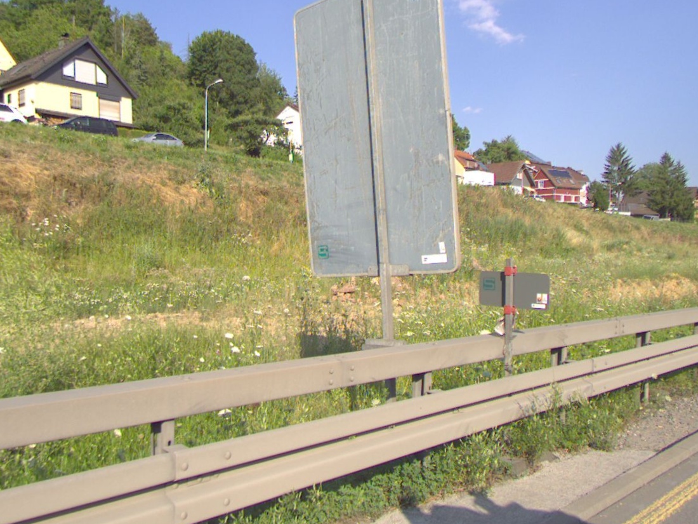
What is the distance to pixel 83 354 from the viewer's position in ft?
17.5

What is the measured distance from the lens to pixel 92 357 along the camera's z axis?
567cm

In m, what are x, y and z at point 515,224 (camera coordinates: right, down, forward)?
(9.89, -2.19, 39.82)

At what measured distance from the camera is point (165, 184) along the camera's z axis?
2614 centimetres

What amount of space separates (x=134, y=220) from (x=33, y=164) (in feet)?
14.5

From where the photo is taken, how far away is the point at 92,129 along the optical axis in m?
32.5

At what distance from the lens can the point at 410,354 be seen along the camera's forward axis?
26.2ft

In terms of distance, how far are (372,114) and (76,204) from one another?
1976cm

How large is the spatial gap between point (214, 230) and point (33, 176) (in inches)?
265

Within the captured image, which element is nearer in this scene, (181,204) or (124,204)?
(124,204)

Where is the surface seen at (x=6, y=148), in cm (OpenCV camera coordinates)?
(-1257, -404, 2176)

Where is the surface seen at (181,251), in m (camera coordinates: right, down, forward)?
(-5.93, -0.37, 21.67)

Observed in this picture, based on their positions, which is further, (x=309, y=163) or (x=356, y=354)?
(x=356, y=354)

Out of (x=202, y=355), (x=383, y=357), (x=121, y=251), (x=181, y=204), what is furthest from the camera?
(x=181, y=204)

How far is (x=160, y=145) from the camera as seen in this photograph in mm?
32405

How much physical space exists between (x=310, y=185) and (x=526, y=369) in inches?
214

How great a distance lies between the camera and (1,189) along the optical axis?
62.6 feet

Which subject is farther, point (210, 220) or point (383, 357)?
point (210, 220)

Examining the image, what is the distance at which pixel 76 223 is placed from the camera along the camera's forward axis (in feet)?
62.2

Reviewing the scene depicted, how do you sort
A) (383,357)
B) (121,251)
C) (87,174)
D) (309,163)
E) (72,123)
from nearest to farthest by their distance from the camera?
1. (309,163)
2. (383,357)
3. (121,251)
4. (87,174)
5. (72,123)

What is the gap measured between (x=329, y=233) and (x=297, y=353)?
2793 millimetres

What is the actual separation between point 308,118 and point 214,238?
62.5 feet

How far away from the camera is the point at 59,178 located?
2162 centimetres
